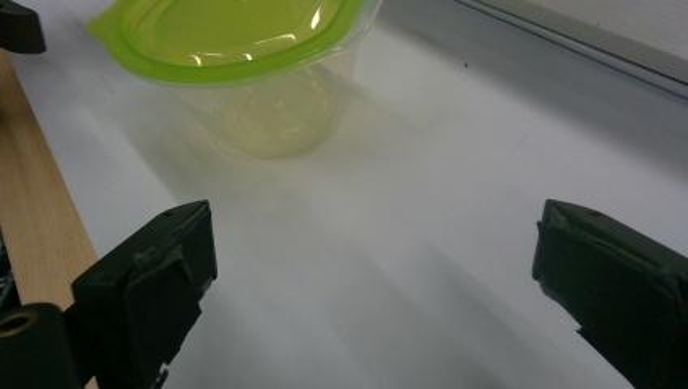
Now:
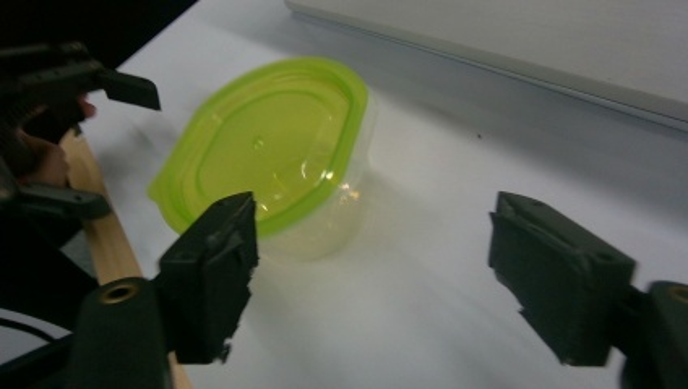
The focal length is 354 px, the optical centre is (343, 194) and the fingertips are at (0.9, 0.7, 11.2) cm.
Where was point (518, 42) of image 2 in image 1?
out of view
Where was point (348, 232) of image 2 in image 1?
[316, 137]
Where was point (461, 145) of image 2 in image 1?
[447, 70]
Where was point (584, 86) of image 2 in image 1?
[574, 31]
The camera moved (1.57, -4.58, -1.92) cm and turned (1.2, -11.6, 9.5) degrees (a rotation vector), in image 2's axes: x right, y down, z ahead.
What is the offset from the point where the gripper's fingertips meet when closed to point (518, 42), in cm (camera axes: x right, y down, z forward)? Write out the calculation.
In image 1: out of view, so can't triangulate
Estimated depth: about 19.3 cm
Right of the camera = (x - centre x) * depth / focal length = (518 - 343) * 19.3 / 354 = 9.5 cm
Down from the camera = (y - centre y) * depth / focal length = (42 - 194) * 19.3 / 354 = -8.3 cm
Offset = (right, down, depth) - fingertips = (9.5, -8.3, 19.3) - (0.9, 0.7, 11.2) = (8.6, -9.0, 8.1) cm
Between the fingers? no
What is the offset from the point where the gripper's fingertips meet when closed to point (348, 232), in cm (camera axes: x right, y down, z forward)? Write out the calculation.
In image 1: (316, 137)
Lens distortion: small
Corrected for the turn = (316, 137) rotated by (-1.2, 11.6, -9.5) degrees = (379, 144)
Shift in y = 144 - 232 = -88 px
Pixels from centre = 144 - 194 = -50 px
Depth = (focal length * move down - pixels from centre * move ahead) / shift = (354 * (-4.58) - (-50) * (-1.92)) / (-88) = (-1621.32 - 96) / (-88) = -1717.32 / (-88) = 19.5 cm
Right of the camera = (x - centre x) * depth / focal length = (348 - 343) * 19.5 / 354 = 0.3 cm
Down from the camera = (y - centre y) * depth / focal length = (232 - 194) * 19.5 / 354 = 2.1 cm
Offset = (right, down, depth) - fingertips = (0.3, 2.1, 19.5) - (0.9, 0.7, 11.2) = (-0.6, 1.4, 8.3) cm
Between the fingers? no
